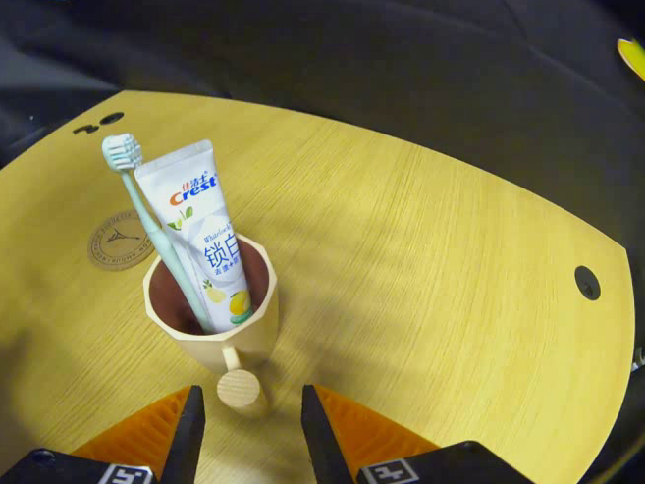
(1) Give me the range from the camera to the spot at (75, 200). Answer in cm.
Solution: 32.9 cm
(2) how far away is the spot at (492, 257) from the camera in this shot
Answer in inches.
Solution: 11.8 in
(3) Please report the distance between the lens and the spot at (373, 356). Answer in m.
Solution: 0.226 m
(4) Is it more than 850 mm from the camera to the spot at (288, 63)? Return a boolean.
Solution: false
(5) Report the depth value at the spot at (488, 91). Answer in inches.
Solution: 12.1 in
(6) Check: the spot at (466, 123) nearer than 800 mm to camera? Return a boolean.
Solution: true
